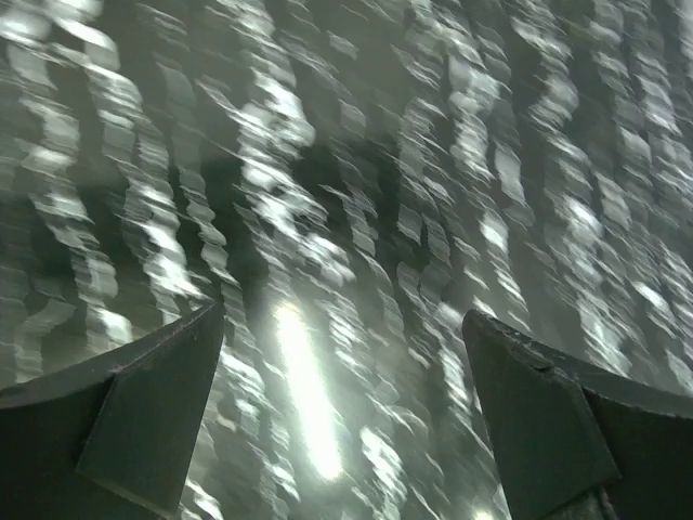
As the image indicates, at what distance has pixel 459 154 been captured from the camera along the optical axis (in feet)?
1.461

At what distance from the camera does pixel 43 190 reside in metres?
0.325

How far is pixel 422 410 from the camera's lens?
42.3 cm

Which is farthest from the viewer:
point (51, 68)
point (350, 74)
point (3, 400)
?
point (350, 74)

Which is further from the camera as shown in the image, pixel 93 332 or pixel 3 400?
pixel 93 332

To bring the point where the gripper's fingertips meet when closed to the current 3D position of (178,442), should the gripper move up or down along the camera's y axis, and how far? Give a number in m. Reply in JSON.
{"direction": "down", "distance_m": 0.029}

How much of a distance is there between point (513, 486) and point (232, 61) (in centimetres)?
38.5

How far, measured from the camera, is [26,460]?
61mm

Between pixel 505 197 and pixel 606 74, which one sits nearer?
pixel 505 197

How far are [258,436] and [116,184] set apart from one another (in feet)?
0.802

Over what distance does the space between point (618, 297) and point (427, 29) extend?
386mm

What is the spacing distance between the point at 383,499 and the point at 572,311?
29.7cm

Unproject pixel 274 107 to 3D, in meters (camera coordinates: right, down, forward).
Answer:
(-0.067, -0.143, 0.384)

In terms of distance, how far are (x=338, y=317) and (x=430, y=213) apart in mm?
142

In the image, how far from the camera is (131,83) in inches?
13.64

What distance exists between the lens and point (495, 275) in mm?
455

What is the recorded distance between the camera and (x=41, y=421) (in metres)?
0.063

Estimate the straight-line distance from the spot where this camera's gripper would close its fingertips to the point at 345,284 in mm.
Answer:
252

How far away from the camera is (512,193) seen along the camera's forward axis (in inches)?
18.34

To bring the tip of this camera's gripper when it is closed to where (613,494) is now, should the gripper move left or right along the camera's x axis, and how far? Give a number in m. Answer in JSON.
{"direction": "right", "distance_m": 0.045}

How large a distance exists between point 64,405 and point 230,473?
1.114ft

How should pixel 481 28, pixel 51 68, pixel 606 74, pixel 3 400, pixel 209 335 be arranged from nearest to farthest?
pixel 3 400
pixel 209 335
pixel 51 68
pixel 481 28
pixel 606 74

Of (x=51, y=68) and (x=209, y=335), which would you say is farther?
(x=51, y=68)

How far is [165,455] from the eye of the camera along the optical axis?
105 mm

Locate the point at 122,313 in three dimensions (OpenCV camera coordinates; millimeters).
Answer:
(-183, 40, 340)

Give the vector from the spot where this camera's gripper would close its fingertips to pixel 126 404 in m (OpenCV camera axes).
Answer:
(-0.044, 0.010, -0.063)

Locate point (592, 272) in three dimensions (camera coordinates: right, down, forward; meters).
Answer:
(0.292, 0.010, 0.500)
